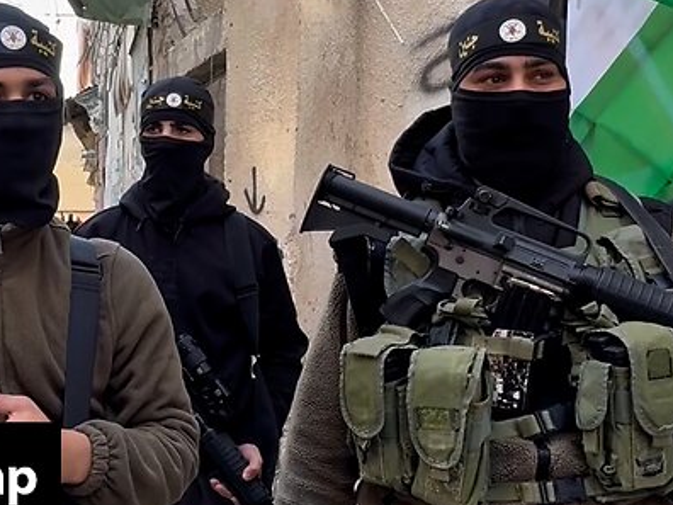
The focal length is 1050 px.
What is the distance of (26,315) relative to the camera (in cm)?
187

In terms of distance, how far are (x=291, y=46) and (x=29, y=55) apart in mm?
4351

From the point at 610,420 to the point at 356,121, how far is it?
4437 millimetres

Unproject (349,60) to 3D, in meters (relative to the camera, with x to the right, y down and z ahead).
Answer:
(0.04, -1.11, 6.30)

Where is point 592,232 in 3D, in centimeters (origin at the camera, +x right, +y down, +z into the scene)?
(50, -4, 229)

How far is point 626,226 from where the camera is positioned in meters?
2.31

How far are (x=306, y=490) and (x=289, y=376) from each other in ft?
4.62

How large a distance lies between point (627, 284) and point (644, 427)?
0.93 feet

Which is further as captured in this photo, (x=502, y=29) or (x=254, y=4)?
(x=254, y=4)

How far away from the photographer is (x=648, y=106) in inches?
140

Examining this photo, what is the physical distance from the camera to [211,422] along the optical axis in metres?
3.38

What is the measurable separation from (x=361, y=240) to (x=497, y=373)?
39 centimetres

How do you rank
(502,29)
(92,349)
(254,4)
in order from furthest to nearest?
(254,4), (502,29), (92,349)

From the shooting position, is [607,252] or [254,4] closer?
[607,252]

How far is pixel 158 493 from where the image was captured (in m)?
1.83

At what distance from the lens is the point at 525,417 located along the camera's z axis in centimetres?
208

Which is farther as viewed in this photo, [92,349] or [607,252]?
[607,252]

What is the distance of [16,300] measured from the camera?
6.17 feet

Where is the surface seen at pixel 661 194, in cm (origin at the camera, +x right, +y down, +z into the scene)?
(98, -17, 355)

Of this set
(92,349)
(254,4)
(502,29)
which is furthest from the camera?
(254,4)

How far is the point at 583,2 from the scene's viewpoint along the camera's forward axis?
363 cm

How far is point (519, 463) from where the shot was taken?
206 centimetres

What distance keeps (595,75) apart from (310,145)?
8.74ft
